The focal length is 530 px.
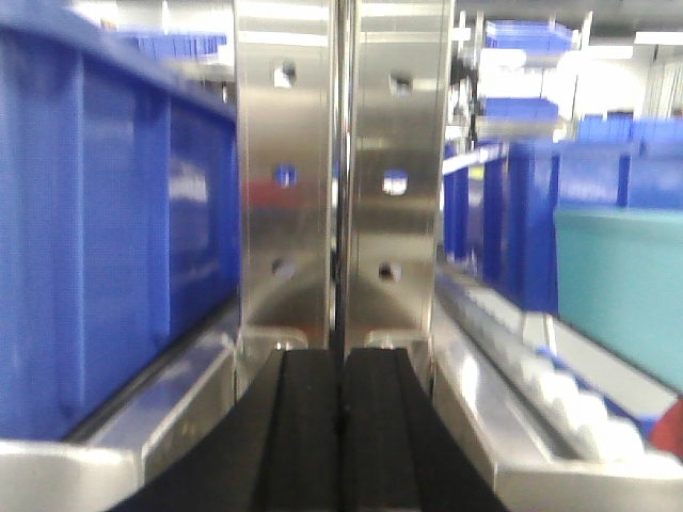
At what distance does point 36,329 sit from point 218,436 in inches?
6.69

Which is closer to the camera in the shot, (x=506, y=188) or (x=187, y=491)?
(x=187, y=491)

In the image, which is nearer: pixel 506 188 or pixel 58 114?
pixel 58 114

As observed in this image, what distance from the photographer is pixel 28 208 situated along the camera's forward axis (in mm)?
200

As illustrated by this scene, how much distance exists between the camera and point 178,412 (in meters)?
0.20

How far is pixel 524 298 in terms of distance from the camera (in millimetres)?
552

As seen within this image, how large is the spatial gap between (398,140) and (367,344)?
103 mm

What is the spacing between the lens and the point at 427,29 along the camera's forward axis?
0.24m

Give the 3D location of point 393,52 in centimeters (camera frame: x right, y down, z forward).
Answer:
(3.0, -8.4, 24.6)

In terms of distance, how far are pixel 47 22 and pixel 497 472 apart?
20.8 cm

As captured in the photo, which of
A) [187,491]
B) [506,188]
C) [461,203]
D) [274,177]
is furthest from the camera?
[461,203]

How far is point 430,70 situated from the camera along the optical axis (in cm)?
24.8

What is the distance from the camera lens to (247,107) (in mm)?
243

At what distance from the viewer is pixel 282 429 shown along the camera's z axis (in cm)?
8.0

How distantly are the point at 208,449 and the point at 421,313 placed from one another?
21.3cm

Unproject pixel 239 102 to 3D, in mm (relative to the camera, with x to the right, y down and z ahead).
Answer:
(-41, -59, 241)

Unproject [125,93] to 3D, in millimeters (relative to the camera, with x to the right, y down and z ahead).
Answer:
(-102, -70, 265)

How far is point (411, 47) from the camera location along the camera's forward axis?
24.5cm

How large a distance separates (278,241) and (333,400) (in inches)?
7.06

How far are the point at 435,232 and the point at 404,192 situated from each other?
27 mm

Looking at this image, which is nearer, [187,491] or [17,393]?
[187,491]

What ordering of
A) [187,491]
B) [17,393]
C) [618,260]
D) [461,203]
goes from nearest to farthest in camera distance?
[187,491]
[17,393]
[618,260]
[461,203]

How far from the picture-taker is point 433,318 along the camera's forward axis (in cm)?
28.1
